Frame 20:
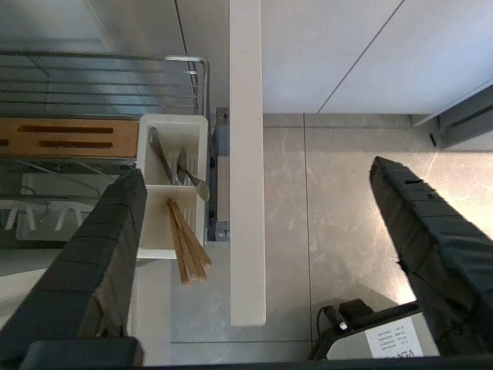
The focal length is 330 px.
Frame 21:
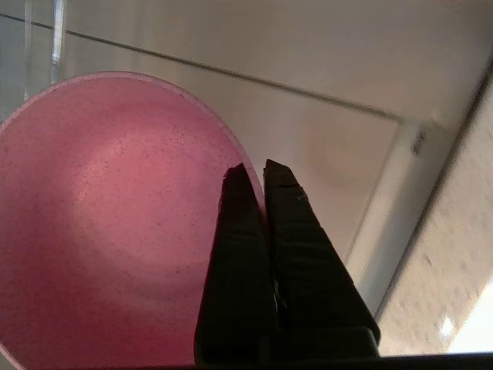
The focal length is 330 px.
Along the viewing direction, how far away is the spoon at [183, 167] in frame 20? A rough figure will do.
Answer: 435 mm
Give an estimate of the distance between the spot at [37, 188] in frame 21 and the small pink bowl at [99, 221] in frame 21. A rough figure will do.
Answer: 32 mm
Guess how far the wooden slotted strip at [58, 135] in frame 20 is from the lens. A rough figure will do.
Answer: 392 mm
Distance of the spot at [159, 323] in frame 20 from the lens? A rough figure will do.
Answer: 668 mm
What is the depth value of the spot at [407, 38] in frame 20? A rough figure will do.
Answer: 558 mm
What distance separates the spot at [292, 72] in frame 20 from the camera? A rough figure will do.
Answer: 661 mm
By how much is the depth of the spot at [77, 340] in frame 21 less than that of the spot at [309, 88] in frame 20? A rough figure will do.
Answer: 594 mm
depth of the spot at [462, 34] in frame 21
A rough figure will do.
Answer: 168 mm
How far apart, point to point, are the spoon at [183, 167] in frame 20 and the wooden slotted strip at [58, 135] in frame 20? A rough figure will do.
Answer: 156 mm
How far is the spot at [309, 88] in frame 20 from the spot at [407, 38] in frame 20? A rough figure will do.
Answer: 218 mm
